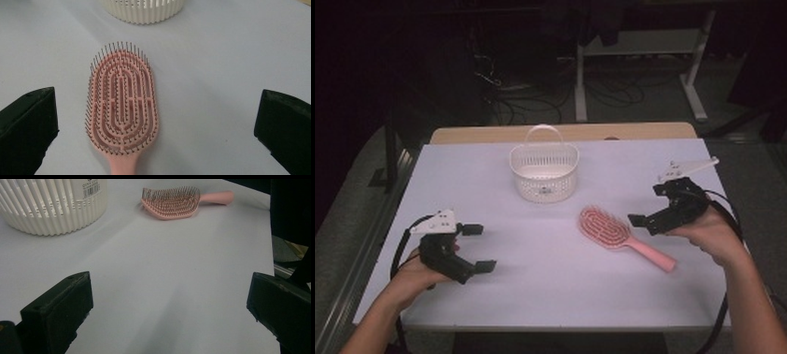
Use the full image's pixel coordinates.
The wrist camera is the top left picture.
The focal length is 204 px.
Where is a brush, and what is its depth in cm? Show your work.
Location: (122, 102)
Opposite edges: (85, 122), (156, 112)
Size in pixels = sqrt((156 - 85)**2 + (122 - 112)**2) = 72 px
Physical size ~ 7.5 cm
Distance = focal length * physical size / size in pixels = 204 * 7.5 / 72 = 21.2 cm
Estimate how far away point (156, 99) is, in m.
0.23
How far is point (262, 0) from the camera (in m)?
0.30
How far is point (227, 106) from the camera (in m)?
0.22
